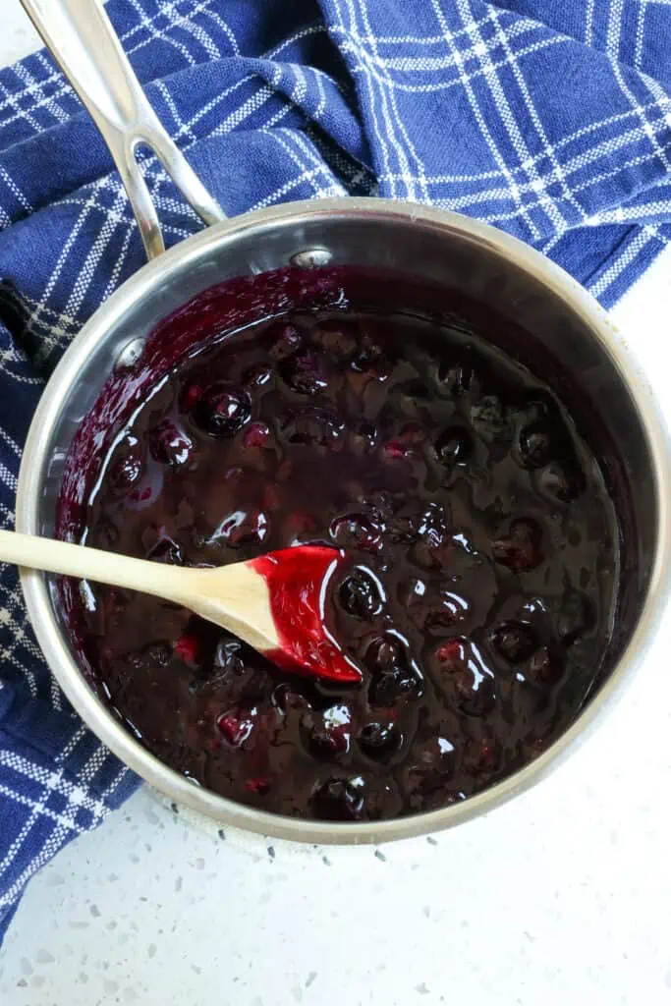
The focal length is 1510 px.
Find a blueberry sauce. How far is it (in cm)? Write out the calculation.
Pixel: (407, 530)
Edges: (73, 469), (608, 638)
Size in the image = sqrt((608 - 73)^2 + (638 - 469)^2) = 561 px
True size: about 16.8 cm
Depth = focal length * true size / size in the image = 1510 * 16.8 / 561 = 45.2 cm
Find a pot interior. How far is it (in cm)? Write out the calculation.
Pixel: (422, 275)
Edges: (100, 309), (629, 375)
Size in the image = sqrt((629 - 100)^2 + (375 - 309)^2) = 533 px
True size: about 16.0 cm
Depth = focal length * true size / size in the image = 1510 * 16.0 / 533 = 45.3 cm
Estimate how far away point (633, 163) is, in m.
0.521
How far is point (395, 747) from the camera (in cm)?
43.5
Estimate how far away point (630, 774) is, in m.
0.501
